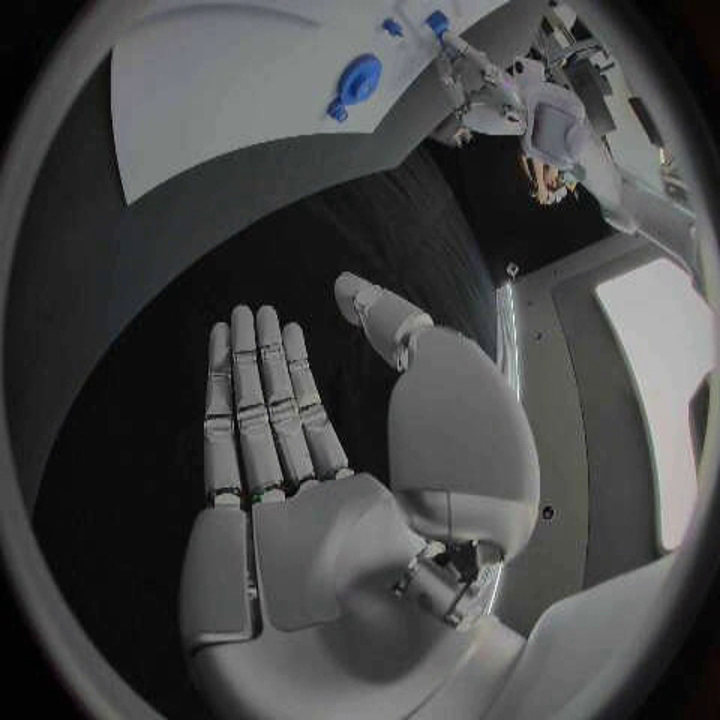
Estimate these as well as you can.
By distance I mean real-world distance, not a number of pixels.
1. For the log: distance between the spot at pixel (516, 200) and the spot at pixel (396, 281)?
~2.23 meters
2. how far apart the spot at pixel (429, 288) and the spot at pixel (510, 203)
~1.92 meters
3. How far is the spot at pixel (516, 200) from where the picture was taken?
~1.68 meters
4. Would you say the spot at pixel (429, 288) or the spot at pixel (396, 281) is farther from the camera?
the spot at pixel (429, 288)
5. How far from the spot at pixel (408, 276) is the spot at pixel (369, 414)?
~0.66 meters
